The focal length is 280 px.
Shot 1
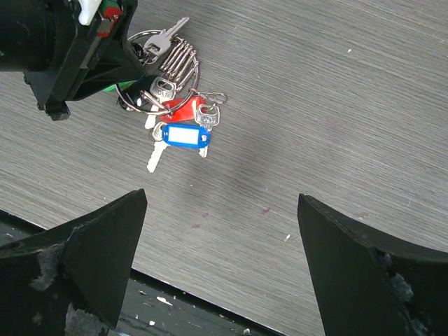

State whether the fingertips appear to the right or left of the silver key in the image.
right

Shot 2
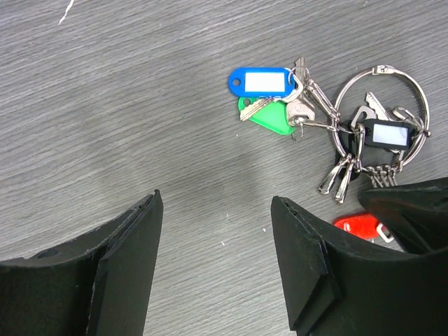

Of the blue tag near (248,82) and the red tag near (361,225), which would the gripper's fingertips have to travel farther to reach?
the red tag

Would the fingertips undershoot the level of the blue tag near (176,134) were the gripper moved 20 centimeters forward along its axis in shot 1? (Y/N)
N

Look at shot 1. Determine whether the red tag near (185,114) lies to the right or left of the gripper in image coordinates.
left

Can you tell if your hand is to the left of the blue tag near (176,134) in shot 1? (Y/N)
N

